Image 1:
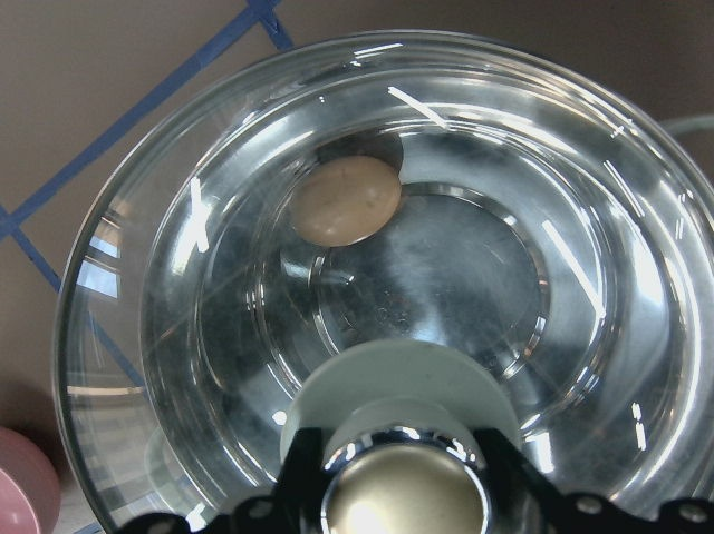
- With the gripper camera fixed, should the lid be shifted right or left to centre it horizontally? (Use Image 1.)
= left
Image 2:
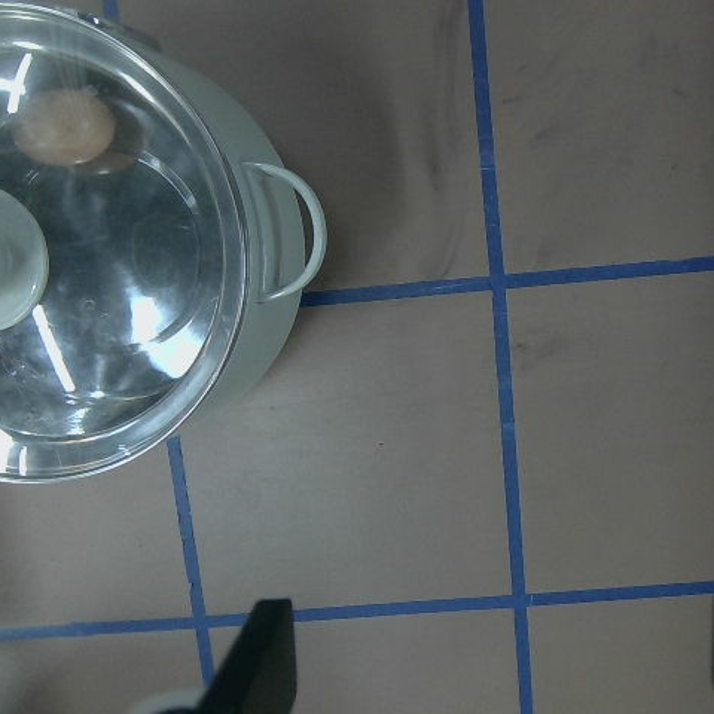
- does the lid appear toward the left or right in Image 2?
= left
